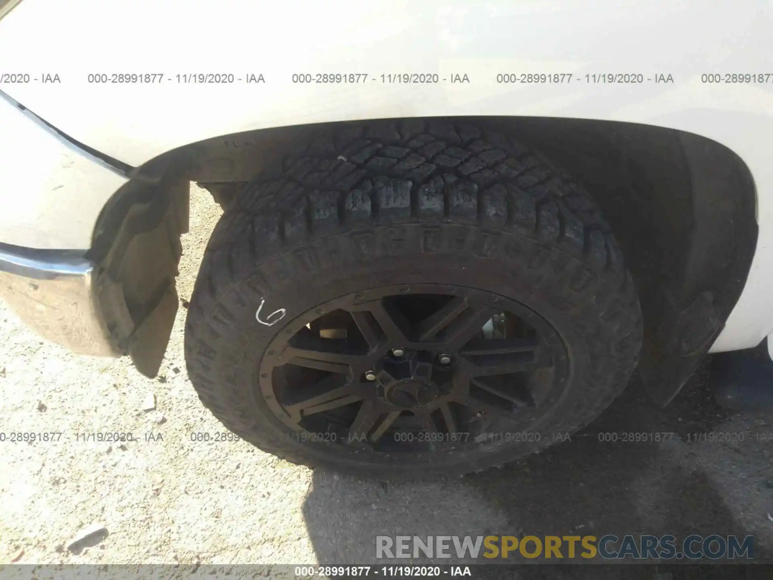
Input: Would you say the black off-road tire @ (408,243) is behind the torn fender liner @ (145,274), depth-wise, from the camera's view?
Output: No.
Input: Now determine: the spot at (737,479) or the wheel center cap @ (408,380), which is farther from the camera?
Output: The spot at (737,479).
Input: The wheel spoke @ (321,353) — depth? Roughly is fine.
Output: 139 cm.
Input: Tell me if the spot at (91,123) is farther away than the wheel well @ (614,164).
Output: No.
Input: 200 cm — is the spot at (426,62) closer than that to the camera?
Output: Yes.
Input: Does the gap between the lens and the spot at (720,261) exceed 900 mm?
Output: Yes.
